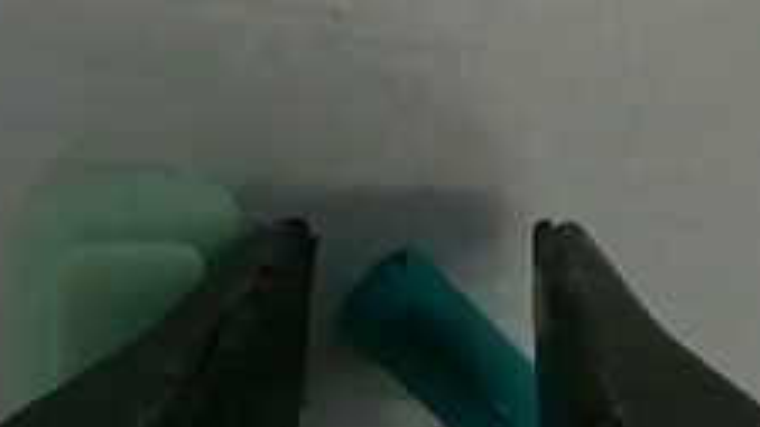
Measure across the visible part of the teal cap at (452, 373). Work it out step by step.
Physical span ≈ 1.3 cm
Opposite edges: (423, 404), (498, 327)
Span in pixels = sqrt((498 - 423)^2 + (404 - 327)^2) = 107 px
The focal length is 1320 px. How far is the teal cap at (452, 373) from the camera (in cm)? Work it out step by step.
Depth = focal length * physical span / span in pixels = 1320 * 1.3 / 107 = 16.0 cm
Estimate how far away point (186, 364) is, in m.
0.10
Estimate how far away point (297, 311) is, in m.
0.13
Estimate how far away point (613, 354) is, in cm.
10.4
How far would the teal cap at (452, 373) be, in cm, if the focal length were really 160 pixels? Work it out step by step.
Depth = focal length * physical span / span in pixels = 160 * 1.3 / 107 = 1.9 cm
